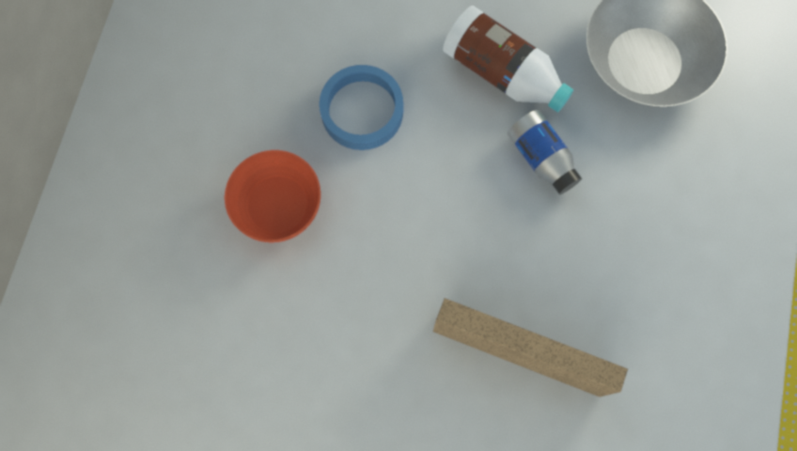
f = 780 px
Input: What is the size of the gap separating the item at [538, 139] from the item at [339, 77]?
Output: 4.7 inches.
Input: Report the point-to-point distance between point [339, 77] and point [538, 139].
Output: 9.1 inches.
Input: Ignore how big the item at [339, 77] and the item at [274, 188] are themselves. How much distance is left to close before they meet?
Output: 1.9 inches.
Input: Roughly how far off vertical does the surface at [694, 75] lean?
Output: 43 deg.
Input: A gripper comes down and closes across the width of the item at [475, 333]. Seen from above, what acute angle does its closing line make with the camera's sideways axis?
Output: 67 deg.
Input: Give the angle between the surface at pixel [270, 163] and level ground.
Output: 61 deg.
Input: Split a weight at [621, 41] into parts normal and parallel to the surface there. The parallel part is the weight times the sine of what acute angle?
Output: 1 deg.
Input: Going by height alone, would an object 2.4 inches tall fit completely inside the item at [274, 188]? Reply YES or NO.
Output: NO.
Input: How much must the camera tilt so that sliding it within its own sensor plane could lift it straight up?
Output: 74 deg.
